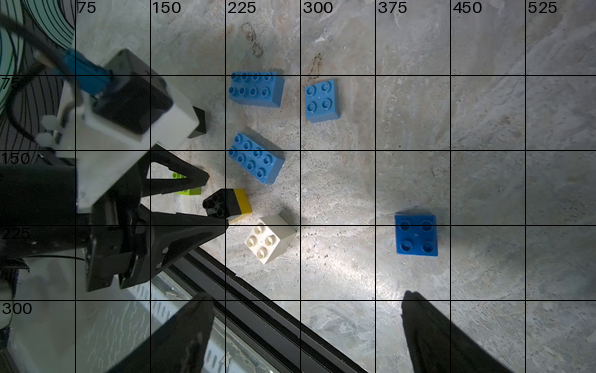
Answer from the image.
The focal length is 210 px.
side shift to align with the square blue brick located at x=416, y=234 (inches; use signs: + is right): 3.7
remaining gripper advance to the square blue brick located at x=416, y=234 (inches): 3.1
